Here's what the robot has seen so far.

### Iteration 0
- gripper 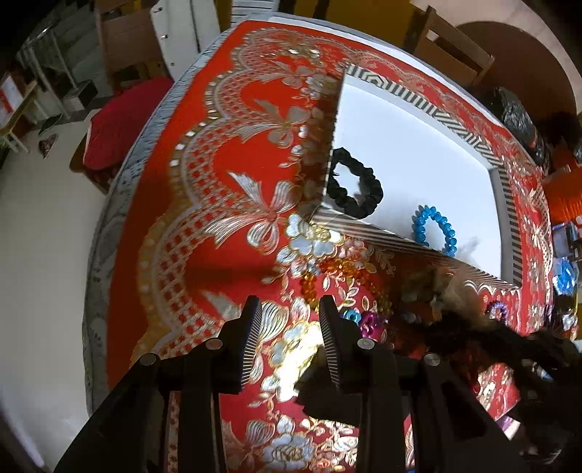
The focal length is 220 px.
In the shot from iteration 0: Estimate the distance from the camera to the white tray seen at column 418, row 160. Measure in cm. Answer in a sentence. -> Looking through the camera, the white tray seen at column 418, row 160 is about 23.3 centimetres away.
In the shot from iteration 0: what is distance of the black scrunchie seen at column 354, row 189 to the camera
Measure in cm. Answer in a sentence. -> The image puts the black scrunchie seen at column 354, row 189 at a depth of 20.2 centimetres.

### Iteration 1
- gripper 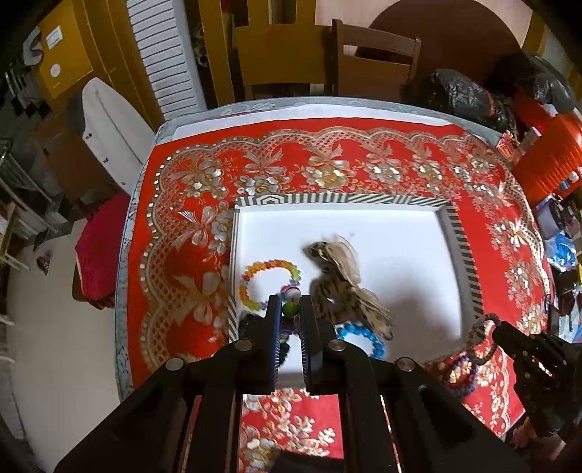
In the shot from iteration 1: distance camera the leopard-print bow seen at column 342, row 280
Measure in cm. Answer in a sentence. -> The estimated depth of the leopard-print bow seen at column 342, row 280 from the camera is 24.3 centimetres.
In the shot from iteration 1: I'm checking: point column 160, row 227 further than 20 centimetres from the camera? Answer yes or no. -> Yes
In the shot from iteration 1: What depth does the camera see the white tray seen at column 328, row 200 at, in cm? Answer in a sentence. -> The white tray seen at column 328, row 200 is at a depth of 29.5 centimetres.
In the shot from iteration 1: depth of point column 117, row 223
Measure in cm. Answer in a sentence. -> Point column 117, row 223 has a depth from the camera of 67.7 centimetres.
